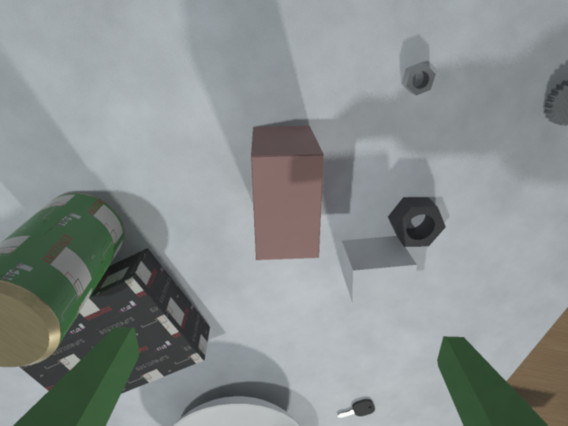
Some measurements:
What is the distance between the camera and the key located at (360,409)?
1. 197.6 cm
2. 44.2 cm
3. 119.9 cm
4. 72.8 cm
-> 2.
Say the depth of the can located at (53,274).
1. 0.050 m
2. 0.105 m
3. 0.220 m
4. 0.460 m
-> 3.
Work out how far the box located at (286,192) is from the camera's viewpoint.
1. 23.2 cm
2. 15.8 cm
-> 1.
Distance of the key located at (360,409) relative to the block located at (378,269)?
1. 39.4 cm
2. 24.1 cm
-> 2.
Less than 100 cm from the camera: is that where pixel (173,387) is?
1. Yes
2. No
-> 1.
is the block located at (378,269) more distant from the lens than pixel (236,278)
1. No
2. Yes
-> 1.
